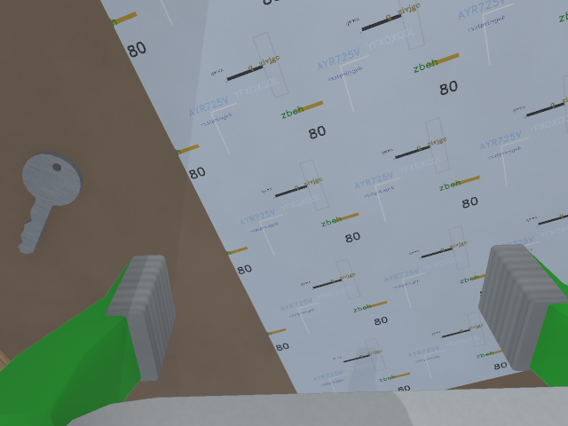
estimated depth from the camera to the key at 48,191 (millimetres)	218
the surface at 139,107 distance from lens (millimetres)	202
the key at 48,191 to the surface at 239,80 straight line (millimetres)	103
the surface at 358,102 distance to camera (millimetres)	201
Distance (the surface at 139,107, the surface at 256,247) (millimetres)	86
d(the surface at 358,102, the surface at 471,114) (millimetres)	50
